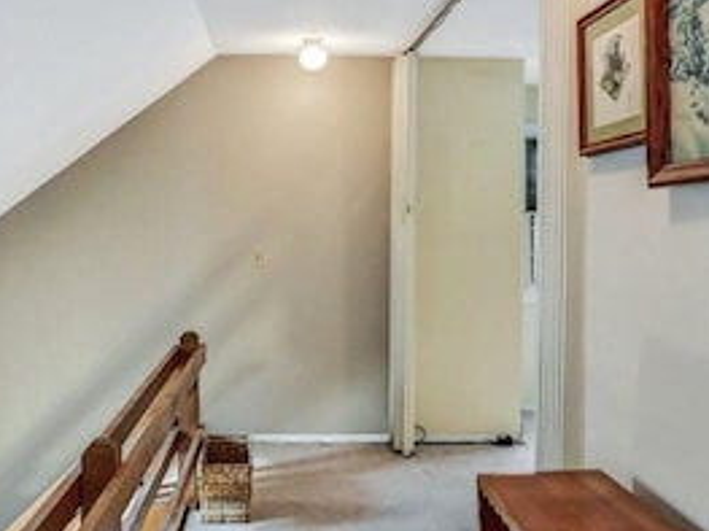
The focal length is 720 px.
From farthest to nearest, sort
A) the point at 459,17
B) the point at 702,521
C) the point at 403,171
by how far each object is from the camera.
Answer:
the point at 403,171 > the point at 459,17 > the point at 702,521

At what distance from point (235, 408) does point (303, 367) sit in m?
0.46

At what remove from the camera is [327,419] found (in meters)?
4.33

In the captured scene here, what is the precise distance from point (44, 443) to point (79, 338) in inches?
25.1

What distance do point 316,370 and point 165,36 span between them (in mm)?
2125

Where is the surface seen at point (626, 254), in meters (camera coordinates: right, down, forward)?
(0.53, -0.03, 1.47)

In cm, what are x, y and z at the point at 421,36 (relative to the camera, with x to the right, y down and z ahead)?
(33, -119, 364)

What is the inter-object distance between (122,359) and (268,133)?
1.59 meters

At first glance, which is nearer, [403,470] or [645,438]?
[645,438]

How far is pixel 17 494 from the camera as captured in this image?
414cm

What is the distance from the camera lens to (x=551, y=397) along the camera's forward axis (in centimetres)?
180

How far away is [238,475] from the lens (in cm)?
306

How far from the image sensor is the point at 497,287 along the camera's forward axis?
4214mm

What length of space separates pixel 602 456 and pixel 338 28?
8.55ft

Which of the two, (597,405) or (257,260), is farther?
(257,260)

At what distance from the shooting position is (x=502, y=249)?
4.20 m

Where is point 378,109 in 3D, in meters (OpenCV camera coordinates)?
(0.13, -0.95, 4.23)

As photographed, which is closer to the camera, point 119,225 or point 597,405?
point 597,405

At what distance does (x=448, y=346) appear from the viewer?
4211 mm

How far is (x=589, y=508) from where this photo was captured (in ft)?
4.50

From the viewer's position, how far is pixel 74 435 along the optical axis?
13.6 ft

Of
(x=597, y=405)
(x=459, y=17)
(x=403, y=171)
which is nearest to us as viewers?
(x=597, y=405)

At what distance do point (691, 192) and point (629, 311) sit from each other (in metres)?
0.31
